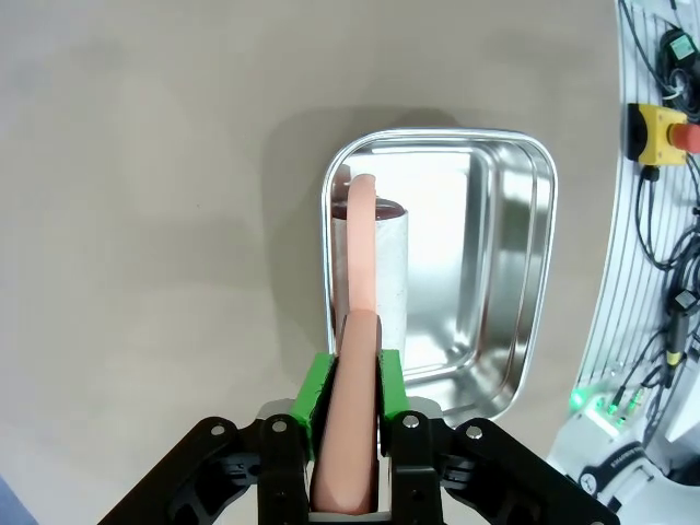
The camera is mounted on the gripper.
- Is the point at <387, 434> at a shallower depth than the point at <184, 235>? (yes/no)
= Yes.
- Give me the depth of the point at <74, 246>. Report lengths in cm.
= 20.3
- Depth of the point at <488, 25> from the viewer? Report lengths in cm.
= 20.7
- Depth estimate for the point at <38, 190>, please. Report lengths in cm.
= 18.6
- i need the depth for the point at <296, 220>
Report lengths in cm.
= 22.9
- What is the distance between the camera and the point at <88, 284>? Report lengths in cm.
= 21.3
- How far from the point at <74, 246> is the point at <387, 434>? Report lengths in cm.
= 21.2
